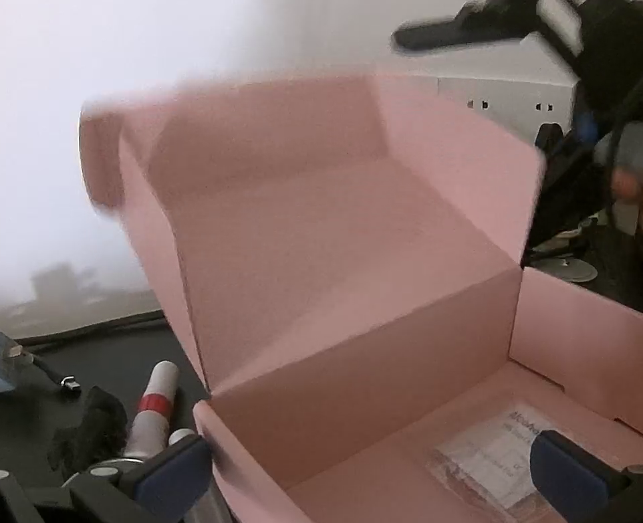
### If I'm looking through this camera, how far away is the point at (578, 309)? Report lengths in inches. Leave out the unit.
8.5

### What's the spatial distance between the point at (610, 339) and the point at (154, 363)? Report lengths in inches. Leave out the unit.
10.0

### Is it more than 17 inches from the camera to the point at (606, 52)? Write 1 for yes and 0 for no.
0

